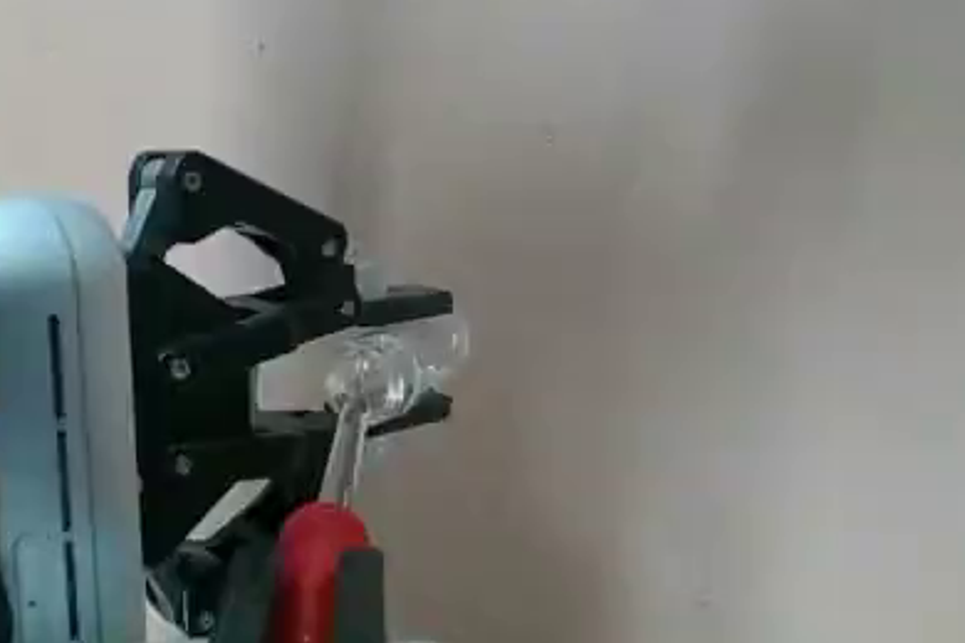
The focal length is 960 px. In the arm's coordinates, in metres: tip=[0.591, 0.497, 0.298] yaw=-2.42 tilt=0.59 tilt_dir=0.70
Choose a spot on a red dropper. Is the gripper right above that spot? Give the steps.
Red dropper: at (310, 597)
Going straight down, the gripper lands at: (735, 329)
Error right in the image ≈ 0.007 m, after correcting for the viewing angle (in raw pixels, the point is left of the landing spot)
Error up in the image ≈ 0.007 m, after correcting for the viewing angle (in raw pixels, the point is below the landing spot)
Image right, in the arm's axes = (cos(yaw), sin(yaw)) = (cos(-2.42), sin(-2.42)) = (-0.751, -0.661)
Image up, in the arm's axes = (-sin(yaw), cos(yaw)) = (0.661, -0.751)
Move = error right · image right + error up · image up = 0.007 · (-0.751, -0.661) + 0.007 · (0.661, -0.751) = (-0.001, -0.010) m
Target = tip + move = (0.591, 0.497) + (-0.001, -0.010) = (0.590, 0.487) m
Distance to move = √((-0.001)² + (-0.010)²) = 0.010 m
Lined up (within 0.02 m)? 0.010 < 0.02, so yes
